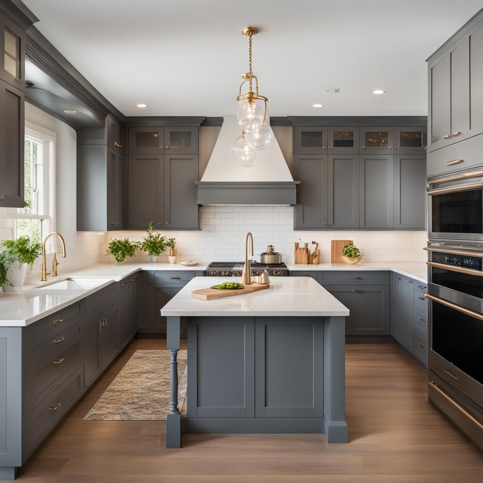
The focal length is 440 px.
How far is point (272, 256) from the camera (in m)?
5.457
